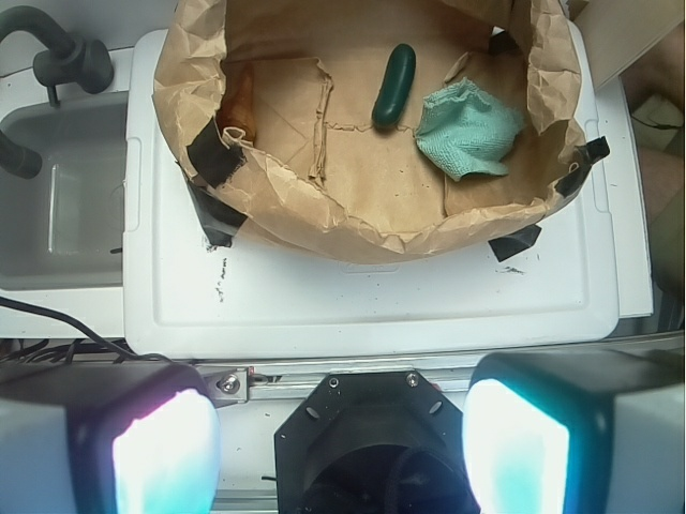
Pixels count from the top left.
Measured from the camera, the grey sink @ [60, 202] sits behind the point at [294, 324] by 1.7 inches.
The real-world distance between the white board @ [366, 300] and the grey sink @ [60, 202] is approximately 12.1 inches.
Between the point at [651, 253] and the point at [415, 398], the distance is 9.7 inches.
